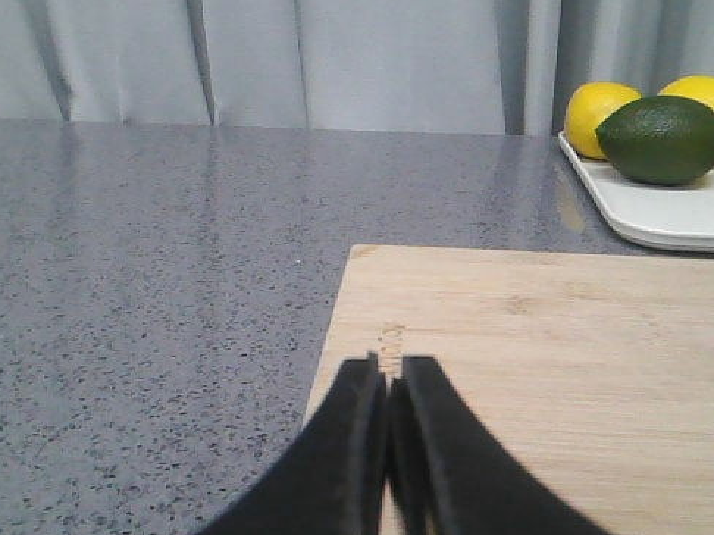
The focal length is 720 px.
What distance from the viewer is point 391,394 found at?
12.3 centimetres

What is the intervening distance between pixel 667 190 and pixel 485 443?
0.474 meters

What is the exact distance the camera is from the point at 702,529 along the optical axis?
0.642 ft

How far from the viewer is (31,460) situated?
0.805 feet

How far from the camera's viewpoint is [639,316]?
30.5cm

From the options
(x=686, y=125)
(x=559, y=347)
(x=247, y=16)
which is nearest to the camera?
(x=559, y=347)

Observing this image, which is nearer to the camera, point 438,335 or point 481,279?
point 438,335

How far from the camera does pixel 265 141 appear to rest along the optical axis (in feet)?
2.099

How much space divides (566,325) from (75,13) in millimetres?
546

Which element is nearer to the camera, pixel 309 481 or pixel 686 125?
pixel 309 481

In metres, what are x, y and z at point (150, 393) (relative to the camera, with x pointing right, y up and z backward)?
(-0.078, -0.047, -0.281)

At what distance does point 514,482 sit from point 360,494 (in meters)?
0.017

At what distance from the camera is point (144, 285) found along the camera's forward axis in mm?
368

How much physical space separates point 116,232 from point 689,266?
320mm

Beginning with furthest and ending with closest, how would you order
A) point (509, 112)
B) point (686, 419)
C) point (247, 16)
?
point (509, 112), point (247, 16), point (686, 419)

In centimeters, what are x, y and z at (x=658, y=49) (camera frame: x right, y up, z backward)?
(29.1, 21.0, -67.9)

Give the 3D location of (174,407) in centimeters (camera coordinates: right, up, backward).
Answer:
(-6.7, -5.1, -27.1)

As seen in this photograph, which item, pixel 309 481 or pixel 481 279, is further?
pixel 481 279

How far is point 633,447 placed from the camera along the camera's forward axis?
0.226m

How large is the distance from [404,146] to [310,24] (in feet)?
0.456

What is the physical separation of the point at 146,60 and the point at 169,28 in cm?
3.8

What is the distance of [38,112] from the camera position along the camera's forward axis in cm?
68.9

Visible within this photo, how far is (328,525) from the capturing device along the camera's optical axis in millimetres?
72
